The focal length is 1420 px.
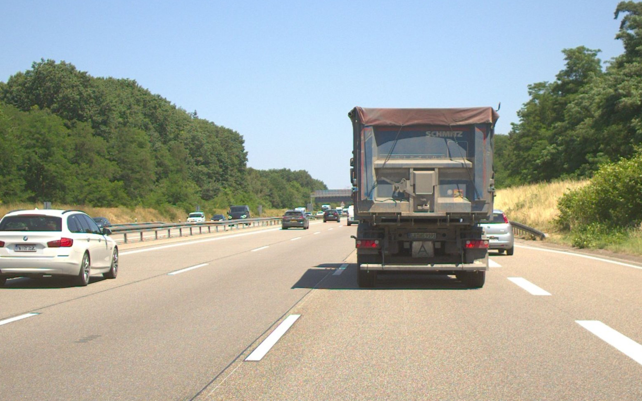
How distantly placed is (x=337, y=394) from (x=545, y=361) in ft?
10.7

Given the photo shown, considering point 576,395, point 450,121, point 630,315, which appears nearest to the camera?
point 576,395

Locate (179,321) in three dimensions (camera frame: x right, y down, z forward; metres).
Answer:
(-1.89, 1.61, 19.00)

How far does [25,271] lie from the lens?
79.8 ft

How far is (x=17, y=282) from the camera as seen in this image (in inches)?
989

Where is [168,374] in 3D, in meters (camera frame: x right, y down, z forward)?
(-1.40, 1.59, 13.05)

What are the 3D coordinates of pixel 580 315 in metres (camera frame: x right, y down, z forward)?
(3.68, 1.61, 20.03)

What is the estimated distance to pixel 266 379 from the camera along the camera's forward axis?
41.7ft

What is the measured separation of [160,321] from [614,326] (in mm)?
6006

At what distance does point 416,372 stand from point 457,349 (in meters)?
2.29

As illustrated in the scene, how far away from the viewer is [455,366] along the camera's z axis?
44.8 ft

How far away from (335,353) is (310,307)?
6.91m

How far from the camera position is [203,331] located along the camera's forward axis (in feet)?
57.1

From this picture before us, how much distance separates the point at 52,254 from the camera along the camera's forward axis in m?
24.5

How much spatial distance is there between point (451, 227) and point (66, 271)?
22.4 ft

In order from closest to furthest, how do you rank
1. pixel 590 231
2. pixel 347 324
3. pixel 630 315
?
pixel 347 324
pixel 630 315
pixel 590 231

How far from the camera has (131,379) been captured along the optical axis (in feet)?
41.4

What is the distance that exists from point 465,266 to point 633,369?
12.2m

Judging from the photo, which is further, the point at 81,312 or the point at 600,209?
the point at 600,209

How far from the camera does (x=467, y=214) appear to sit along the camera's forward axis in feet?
80.3

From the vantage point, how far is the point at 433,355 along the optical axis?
1468 centimetres

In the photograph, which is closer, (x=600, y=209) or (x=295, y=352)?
(x=295, y=352)
